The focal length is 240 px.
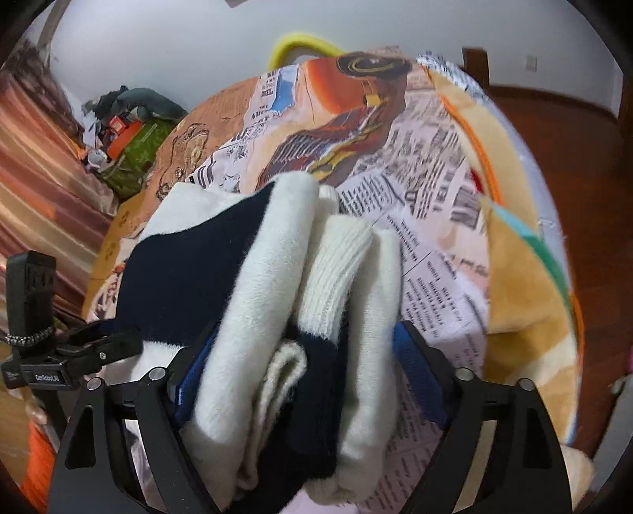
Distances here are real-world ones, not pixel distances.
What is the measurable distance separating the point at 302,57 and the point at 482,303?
1353mm

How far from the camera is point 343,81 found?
0.344 meters

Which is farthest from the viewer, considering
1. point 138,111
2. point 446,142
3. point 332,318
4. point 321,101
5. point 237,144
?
point 138,111

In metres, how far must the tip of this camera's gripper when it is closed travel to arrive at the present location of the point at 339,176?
0.123

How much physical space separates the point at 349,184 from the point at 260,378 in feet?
0.493

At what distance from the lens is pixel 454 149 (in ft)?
0.482

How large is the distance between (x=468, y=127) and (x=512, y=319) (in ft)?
0.816

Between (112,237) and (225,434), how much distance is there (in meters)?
0.961

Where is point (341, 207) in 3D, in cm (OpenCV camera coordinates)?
(2.4, -4.0, 17.3)

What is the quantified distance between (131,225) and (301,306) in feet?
2.154

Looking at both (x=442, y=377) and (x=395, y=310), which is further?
(x=395, y=310)

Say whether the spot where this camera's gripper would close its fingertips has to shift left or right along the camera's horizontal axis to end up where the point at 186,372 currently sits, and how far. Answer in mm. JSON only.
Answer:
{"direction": "left", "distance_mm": 42}

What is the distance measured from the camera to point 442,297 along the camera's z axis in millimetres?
107

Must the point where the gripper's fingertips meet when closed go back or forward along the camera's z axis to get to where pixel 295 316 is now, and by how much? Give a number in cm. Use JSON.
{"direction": "back", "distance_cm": 3.2}

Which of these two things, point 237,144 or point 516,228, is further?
point 237,144

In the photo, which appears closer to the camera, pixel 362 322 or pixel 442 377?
pixel 442 377

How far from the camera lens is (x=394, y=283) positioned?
0.115 metres

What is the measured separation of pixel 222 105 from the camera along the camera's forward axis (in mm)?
510

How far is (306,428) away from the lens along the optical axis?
0.071 metres

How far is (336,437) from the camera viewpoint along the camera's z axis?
0.078 meters

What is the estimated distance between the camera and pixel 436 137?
0.166 m

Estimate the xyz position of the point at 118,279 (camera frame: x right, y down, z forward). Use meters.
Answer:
(-0.386, 0.033, 0.389)

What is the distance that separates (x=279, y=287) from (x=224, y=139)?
0.450m

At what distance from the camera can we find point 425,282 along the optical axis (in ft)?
0.379

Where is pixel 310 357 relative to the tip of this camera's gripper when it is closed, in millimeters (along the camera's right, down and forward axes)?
(0, -1, -42)

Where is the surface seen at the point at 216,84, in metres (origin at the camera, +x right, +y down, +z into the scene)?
(-0.543, -1.062, 1.092)

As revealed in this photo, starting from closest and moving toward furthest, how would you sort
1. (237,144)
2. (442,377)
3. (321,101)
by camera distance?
1. (442,377)
2. (237,144)
3. (321,101)
